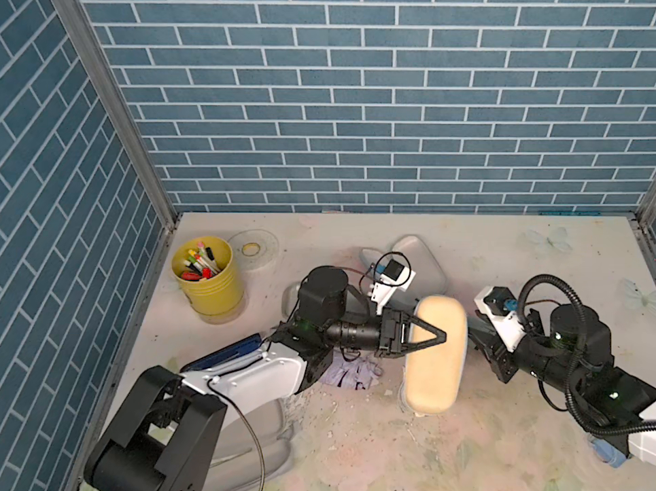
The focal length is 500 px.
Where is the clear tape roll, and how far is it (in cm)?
(252, 250), 116.8 cm
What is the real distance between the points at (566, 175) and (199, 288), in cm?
85.2
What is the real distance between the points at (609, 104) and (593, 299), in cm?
41.3
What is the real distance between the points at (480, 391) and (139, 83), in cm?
90.1
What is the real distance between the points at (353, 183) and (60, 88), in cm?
59.9
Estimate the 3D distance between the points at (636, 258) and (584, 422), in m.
0.706
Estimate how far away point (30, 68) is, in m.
0.799
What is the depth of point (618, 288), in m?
1.110
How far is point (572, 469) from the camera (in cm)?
85.8
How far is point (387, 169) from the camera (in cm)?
116.5
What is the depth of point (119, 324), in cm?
105.3
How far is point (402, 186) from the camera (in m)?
1.206
